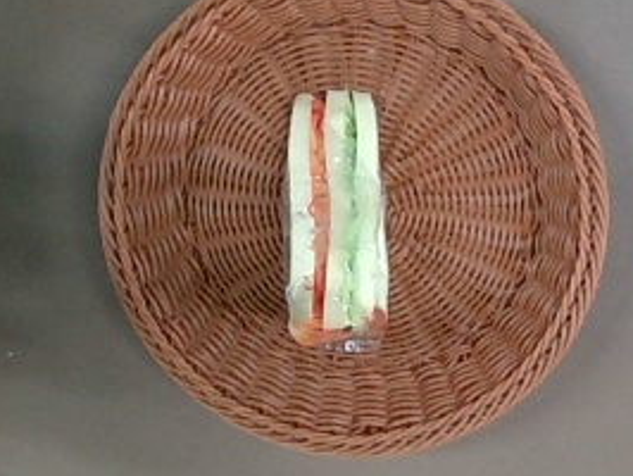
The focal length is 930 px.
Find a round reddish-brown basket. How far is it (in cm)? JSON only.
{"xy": [486, 129], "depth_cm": 55.7}
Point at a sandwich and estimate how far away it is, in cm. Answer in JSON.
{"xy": [339, 260], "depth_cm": 47.9}
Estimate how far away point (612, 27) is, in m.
0.55
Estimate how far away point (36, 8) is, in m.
0.57
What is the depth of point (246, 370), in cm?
57.0
